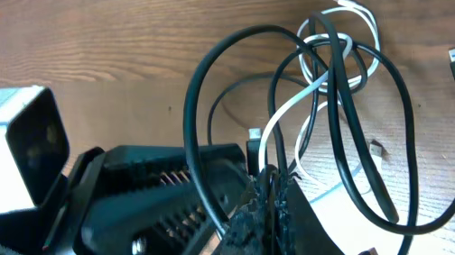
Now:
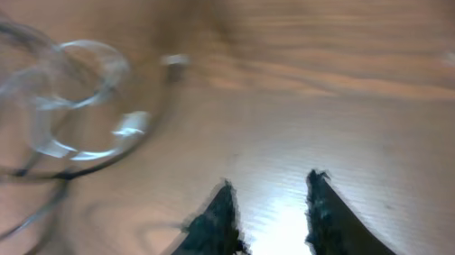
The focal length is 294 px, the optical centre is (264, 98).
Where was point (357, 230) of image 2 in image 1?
on the gripper
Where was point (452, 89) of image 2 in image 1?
out of view
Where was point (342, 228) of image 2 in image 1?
on the gripper
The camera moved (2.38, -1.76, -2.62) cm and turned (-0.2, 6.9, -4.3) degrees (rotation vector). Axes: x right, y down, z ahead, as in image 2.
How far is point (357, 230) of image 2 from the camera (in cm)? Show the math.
Same point in image 1: it moves with the camera, so can't triangulate
Depth ~ 6.1 cm
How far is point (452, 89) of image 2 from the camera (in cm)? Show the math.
Same point in image 1: out of view, so can't triangulate
Depth ~ 27.7 cm
